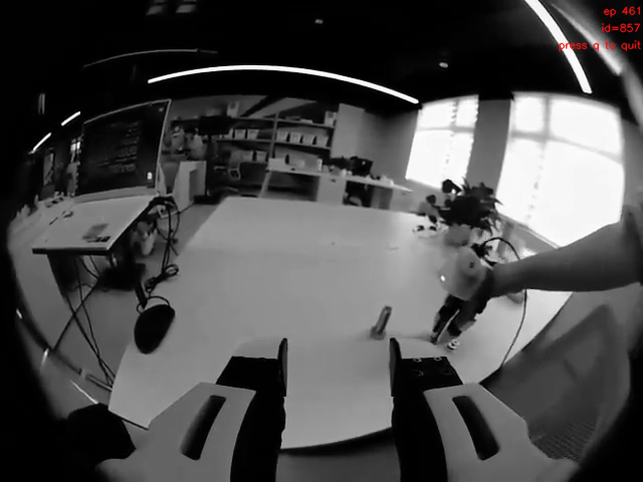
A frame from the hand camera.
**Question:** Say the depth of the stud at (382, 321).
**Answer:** around 0.363 m

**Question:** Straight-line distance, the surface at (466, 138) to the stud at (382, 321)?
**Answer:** around 3.544 m

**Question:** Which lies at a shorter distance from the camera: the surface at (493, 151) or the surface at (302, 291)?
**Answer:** the surface at (302, 291)

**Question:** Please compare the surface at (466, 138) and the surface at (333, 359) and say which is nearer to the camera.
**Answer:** the surface at (333, 359)

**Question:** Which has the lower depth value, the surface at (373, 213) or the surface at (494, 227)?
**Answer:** the surface at (494, 227)

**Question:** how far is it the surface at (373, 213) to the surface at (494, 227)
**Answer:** around 0.745 m

